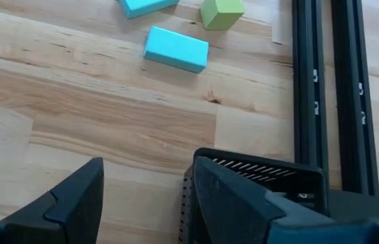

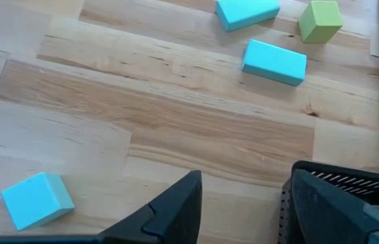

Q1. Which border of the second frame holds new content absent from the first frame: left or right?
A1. left

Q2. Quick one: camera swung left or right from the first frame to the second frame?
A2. left

